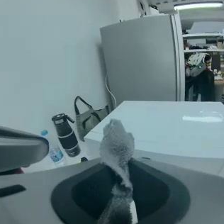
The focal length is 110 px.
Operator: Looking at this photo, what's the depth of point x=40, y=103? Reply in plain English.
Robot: The range from the camera to point x=40, y=103 is 49.2 centimeters.
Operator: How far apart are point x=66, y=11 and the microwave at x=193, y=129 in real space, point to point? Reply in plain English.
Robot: The vector from point x=66, y=11 to the microwave at x=193, y=129 has a length of 94.2 centimeters.
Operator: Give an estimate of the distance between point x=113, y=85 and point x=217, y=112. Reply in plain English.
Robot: The distance separating point x=113, y=85 and point x=217, y=112 is roughly 67.3 centimeters.
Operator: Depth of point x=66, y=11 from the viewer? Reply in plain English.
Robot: In this image, the depth of point x=66, y=11 is roughly 52.0 centimeters.
